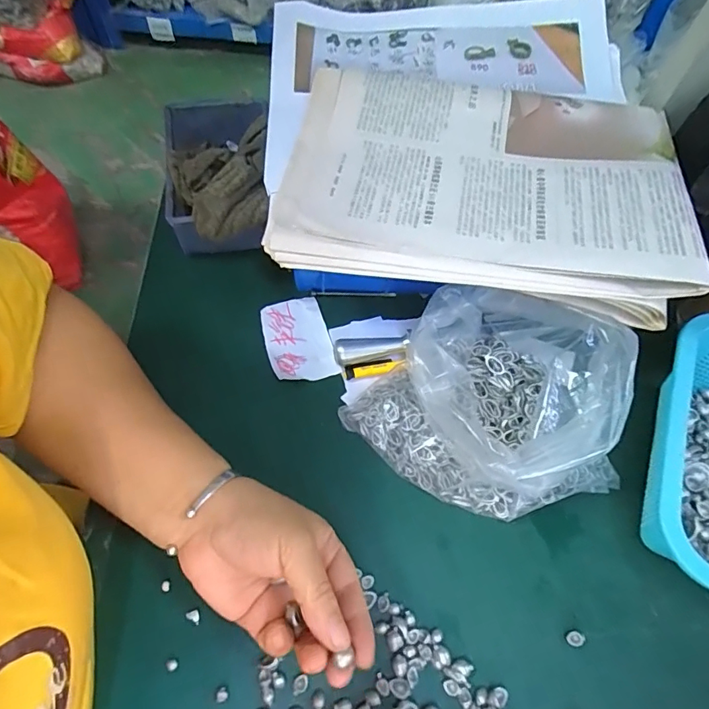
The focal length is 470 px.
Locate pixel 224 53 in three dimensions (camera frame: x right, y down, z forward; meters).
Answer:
(-0.571, -1.324, 2.018)

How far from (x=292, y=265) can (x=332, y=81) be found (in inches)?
7.19

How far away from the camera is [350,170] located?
0.344 meters

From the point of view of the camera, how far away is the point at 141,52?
2.100 metres

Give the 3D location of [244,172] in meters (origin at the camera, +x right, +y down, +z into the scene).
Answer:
(-0.088, -0.146, 0.370)

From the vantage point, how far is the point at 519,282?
0.306 meters

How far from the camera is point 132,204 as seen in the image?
58.54 inches

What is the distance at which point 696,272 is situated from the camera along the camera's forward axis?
11.28 inches

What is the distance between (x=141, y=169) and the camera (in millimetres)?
1589

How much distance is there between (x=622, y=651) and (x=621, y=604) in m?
0.028

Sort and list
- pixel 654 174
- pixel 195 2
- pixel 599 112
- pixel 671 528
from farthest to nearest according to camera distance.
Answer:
pixel 195 2
pixel 599 112
pixel 654 174
pixel 671 528

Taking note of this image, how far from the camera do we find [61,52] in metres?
1.947

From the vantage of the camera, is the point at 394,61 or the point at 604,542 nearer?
the point at 604,542

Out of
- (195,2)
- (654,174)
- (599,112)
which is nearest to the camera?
(654,174)

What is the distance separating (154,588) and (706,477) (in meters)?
0.398

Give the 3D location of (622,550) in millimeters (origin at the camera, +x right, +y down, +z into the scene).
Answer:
(192, 140, 345)

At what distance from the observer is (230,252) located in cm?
42.7

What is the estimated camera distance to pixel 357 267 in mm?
313

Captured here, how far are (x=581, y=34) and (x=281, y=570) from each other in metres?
0.483

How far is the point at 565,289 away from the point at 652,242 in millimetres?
61

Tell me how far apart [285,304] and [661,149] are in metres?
0.308

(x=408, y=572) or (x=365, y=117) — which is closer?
(x=408, y=572)

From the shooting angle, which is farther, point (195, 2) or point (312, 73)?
point (195, 2)
